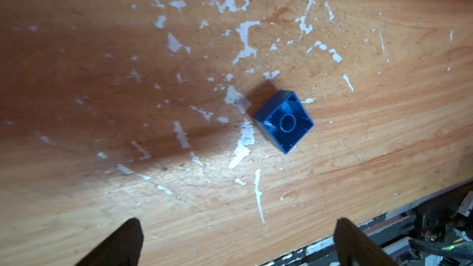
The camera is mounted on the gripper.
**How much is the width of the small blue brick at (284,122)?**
approx. 3.6 cm

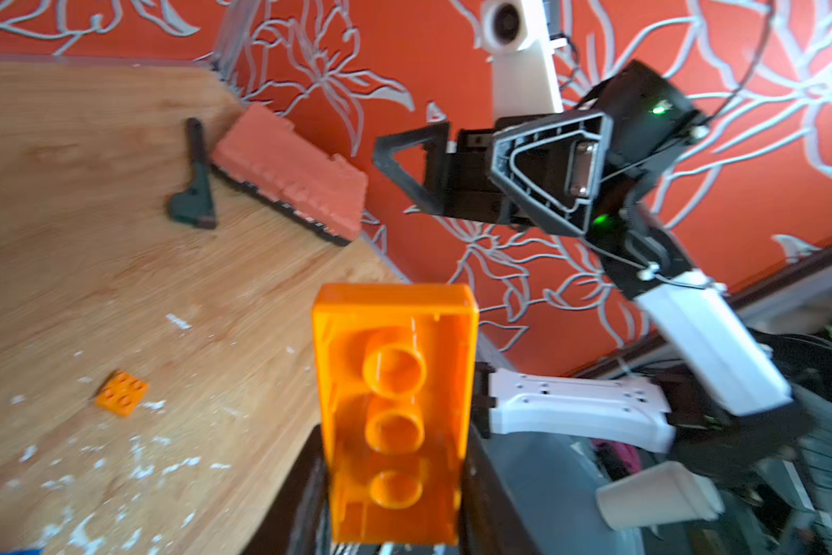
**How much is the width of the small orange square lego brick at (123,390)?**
approx. 3.5 cm

